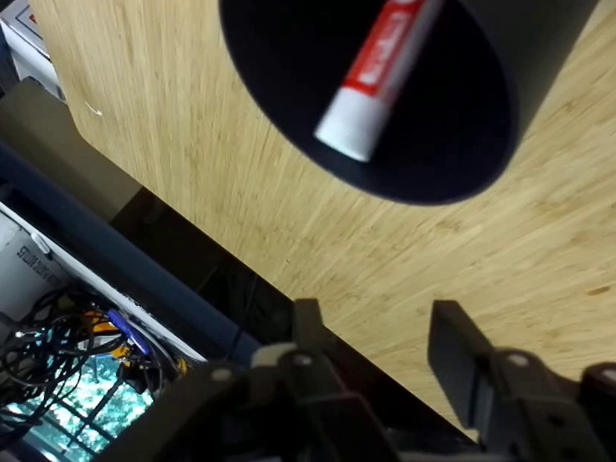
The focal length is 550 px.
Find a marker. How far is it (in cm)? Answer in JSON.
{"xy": [350, 127], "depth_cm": 16.9}
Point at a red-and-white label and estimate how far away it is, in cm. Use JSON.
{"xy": [373, 64], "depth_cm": 16.1}
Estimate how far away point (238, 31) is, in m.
0.157
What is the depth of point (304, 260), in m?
0.608
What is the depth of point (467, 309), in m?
0.467
